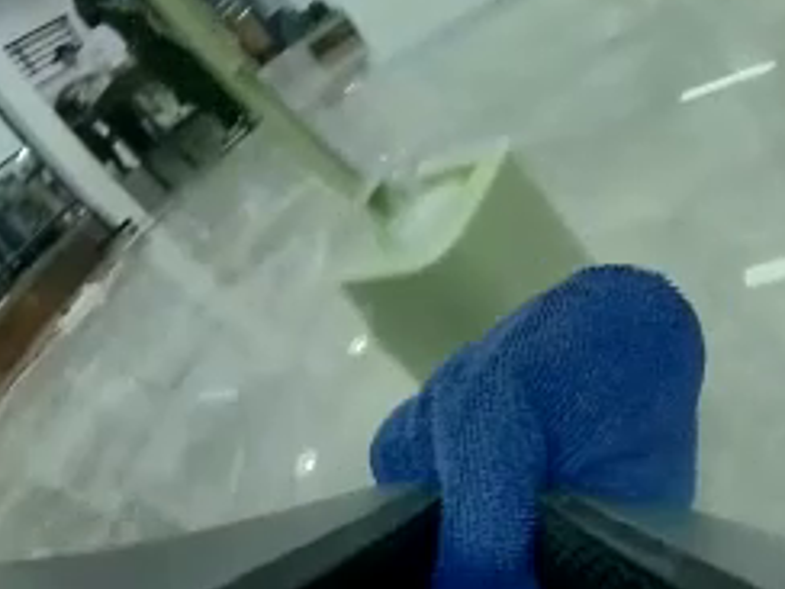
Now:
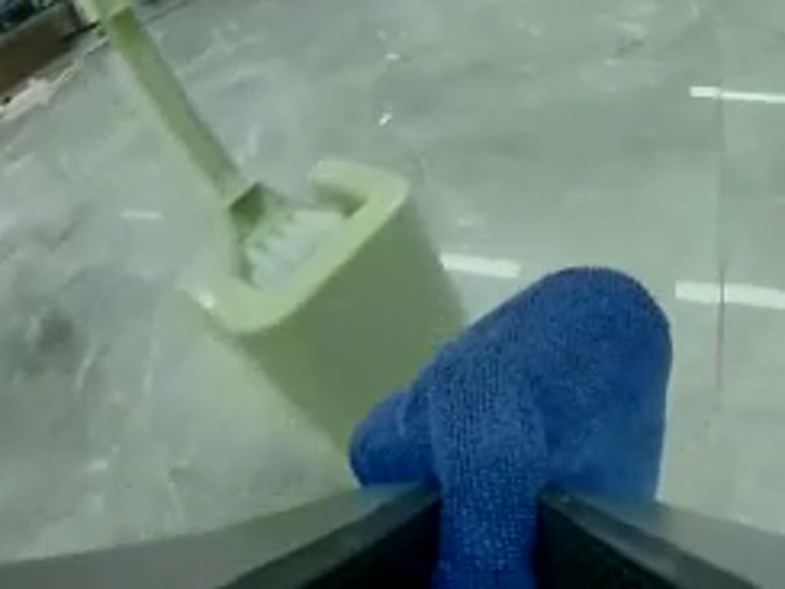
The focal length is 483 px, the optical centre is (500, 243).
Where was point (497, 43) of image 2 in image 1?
[500, 89]
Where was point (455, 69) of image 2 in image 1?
[474, 121]
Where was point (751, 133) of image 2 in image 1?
[750, 53]
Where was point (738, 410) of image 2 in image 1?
out of view
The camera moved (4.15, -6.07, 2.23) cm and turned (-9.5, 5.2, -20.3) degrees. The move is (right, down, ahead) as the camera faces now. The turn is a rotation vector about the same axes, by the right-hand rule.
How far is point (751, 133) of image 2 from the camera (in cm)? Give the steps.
Same point in image 1: (750, 53)
Lens distortion: too large to triangulate
Depth ≈ 35.2 cm
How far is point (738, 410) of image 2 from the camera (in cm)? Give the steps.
Same point in image 1: out of view, so can't triangulate
Depth ≈ 19.9 cm
